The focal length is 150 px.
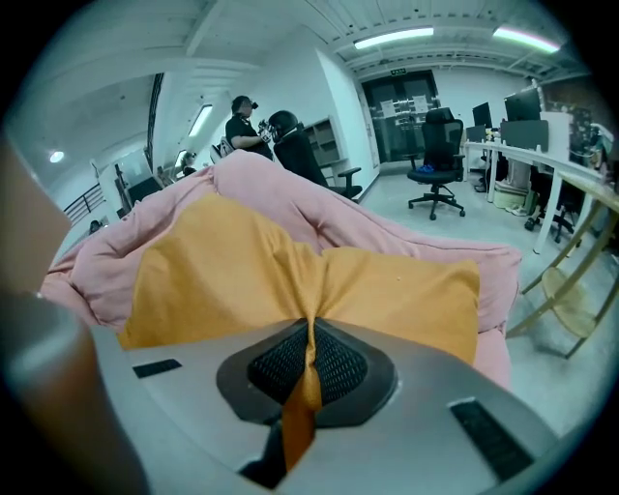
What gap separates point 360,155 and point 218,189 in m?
2.463

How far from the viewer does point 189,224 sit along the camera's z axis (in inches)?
6.14

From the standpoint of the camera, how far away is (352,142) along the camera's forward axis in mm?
1808

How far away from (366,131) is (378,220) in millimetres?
3279

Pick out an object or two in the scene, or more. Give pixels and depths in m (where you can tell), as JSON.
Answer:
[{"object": "pillow", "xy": [290, 281]}, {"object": "person", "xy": [242, 122]}, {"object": "seat", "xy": [280, 199], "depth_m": 0.272}]

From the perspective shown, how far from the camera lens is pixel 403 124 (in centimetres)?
259.7

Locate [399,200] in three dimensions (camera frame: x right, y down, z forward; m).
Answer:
(1.192, -0.635, 1.754)

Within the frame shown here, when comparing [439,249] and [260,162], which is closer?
[439,249]

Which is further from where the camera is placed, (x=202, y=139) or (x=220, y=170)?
(x=202, y=139)

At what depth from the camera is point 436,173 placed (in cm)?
106.4

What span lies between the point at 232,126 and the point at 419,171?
1.880m

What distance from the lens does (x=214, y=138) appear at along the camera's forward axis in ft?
8.206

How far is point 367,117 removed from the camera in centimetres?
265.6

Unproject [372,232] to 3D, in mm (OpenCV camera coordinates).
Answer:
(106, -26, 243)

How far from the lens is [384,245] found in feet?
0.777

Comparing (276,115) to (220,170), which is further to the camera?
(276,115)

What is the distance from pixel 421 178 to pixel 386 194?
0.906 meters

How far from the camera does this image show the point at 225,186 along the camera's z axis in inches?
11.36
